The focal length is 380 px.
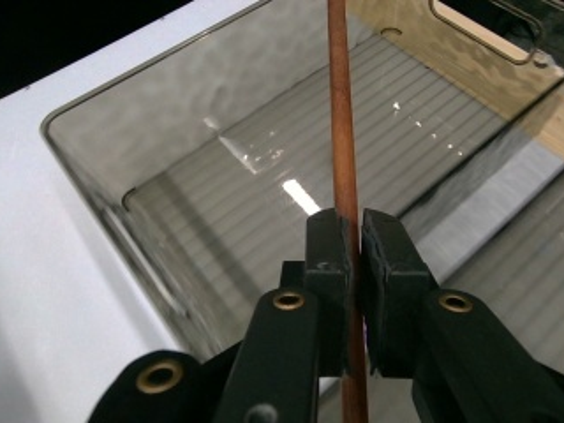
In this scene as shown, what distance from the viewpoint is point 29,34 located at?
346 millimetres

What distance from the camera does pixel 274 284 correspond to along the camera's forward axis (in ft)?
0.727

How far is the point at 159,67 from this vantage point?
0.711 feet

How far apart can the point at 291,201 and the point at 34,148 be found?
0.650 ft

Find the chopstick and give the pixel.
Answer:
(342, 133)

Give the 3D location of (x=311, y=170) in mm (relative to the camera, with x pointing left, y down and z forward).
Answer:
(-20, -28, 256)

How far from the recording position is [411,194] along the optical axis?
238 mm

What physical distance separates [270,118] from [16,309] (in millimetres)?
198

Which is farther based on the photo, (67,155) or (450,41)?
(450,41)

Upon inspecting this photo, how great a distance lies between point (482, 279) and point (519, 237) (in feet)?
0.122

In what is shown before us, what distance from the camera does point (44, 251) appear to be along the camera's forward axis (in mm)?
252

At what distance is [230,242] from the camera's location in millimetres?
239

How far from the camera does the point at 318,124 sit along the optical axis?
10.76 inches

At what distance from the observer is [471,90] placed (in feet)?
0.892

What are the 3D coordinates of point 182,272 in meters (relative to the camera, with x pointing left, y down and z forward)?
(0.058, 0.036, 0.232)

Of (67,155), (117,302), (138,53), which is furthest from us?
(138,53)

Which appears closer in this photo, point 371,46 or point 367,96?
point 367,96

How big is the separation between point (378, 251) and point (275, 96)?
0.750 feet
